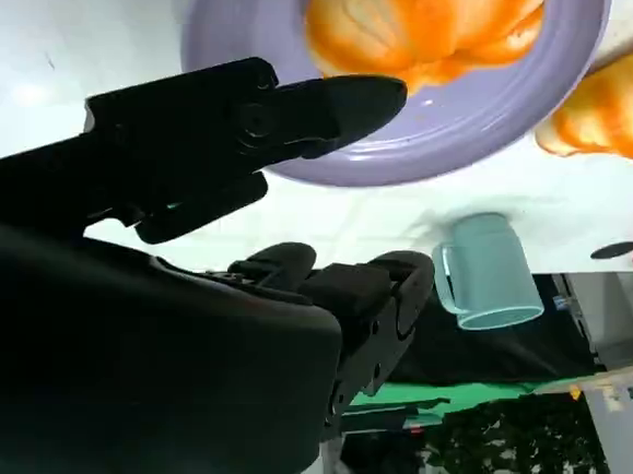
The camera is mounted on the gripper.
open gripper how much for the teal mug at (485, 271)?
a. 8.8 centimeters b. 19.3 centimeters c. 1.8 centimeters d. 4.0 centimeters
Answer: a
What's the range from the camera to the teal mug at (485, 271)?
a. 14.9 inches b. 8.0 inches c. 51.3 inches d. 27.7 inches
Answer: a
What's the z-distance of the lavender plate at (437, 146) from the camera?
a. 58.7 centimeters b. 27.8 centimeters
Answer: b
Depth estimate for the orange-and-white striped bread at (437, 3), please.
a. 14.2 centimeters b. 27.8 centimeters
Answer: a
